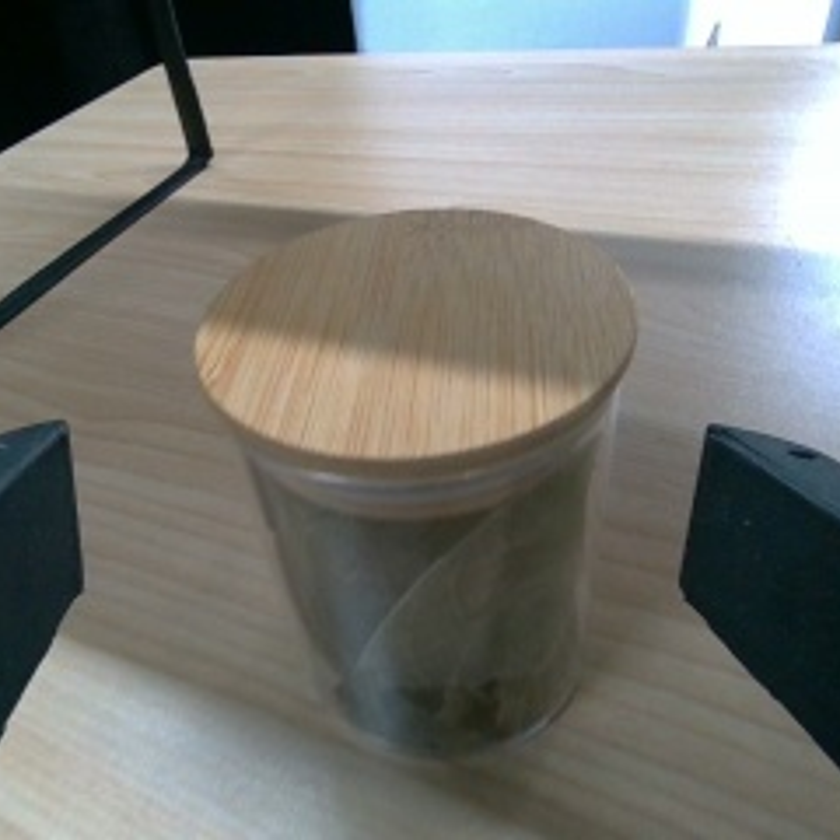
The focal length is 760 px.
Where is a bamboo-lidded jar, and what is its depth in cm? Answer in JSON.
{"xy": [414, 344], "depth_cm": 11.2}
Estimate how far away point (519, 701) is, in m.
0.142
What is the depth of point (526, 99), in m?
0.410
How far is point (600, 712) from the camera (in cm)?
15.2
